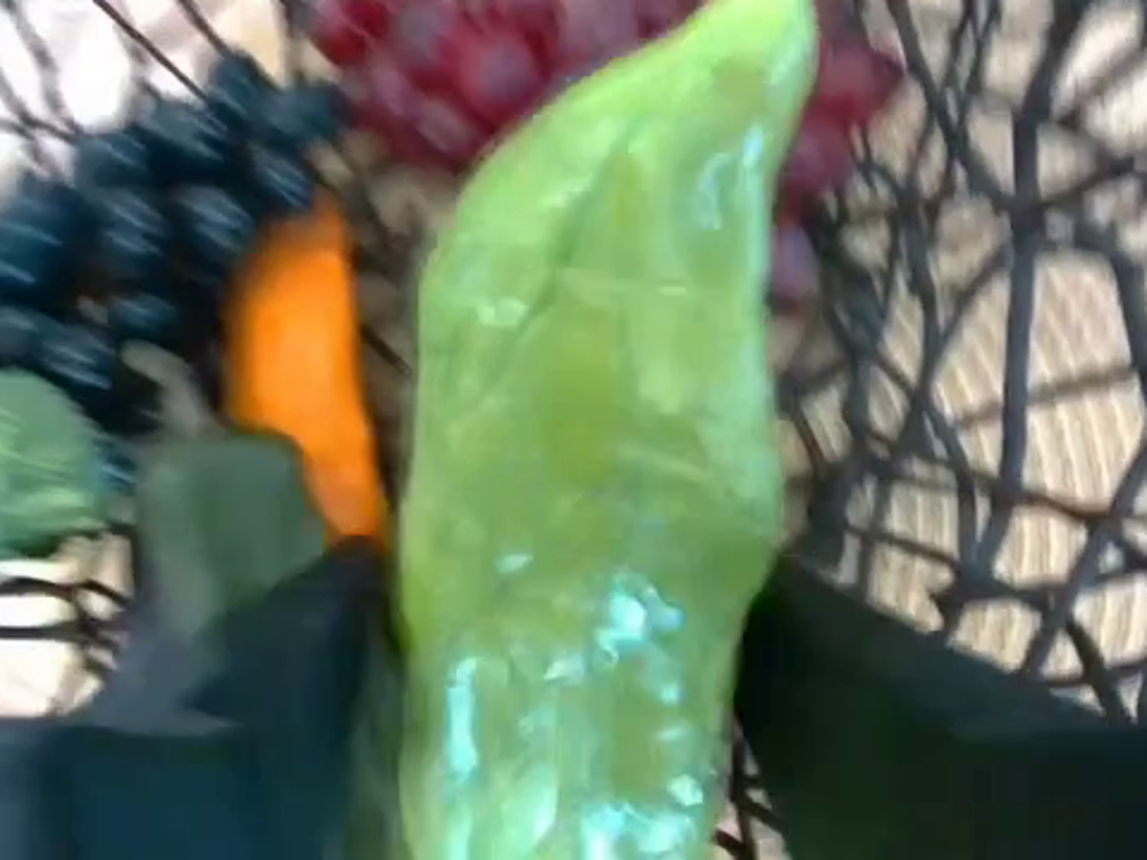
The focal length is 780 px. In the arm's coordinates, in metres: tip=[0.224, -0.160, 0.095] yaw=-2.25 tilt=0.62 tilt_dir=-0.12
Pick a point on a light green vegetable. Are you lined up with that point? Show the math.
Light green vegetable: pixel (589, 478)
Where the gripper would land if it went straight down: (541, 566)
Offset right in the picture ≈ 0.012 m
Offset up in the picture ≈ 0.009 m
Picture right, in the arm's axes = (cos(yaw), sin(yaw)) = (cos(-2.25), sin(-2.25)) = (-0.628, -0.778)
Picture up, in the arm's axes = (-sin(yaw), cos(yaw)) = (0.778, -0.628)
Move = offset right × picture right + offset up × picture up = 0.012 × (-0.628, -0.778) + 0.009 × (0.778, -0.628) = (-0.001, -0.015) m
New position = tip + move = (0.224, -0.160) + (-0.001, -0.015) = (0.223, -0.175) m
Distance to move = √((-0.001)² + (-0.015)²) = 0.015 m
Lined up (within 0.02 m)? 0.015 < 0.02, so yes
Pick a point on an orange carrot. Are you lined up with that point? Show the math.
Orange carrot: pixel (297, 359)
Where the gripper would land if it went straight down: (541, 566)
Offset right in the picture ≈ -0.068 m
Offset up in the picture ≈ 0.046 m
Picture right, in the arm's axes = (cos(yaw), sin(yaw)) = (cos(-2.25), sin(-2.25)) = (-0.628, -0.778)
Picture up, in the arm's axes = (-sin(yaw), cos(yaw)) = (0.778, -0.628)
Move = offset right × picture right + offset up × picture up = -0.068 × (-0.628, -0.778) + 0.046 × (0.778, -0.628) = (0.078, 0.024) m
New position = tip + move = (0.224, -0.160) + (0.078, 0.024) = (0.302, -0.136) m
Distance to move = √(0.078² + 0.024²) = 0.082 m
Lined up (within 0.02 m)? 0.082 ≥ 0.02, so no
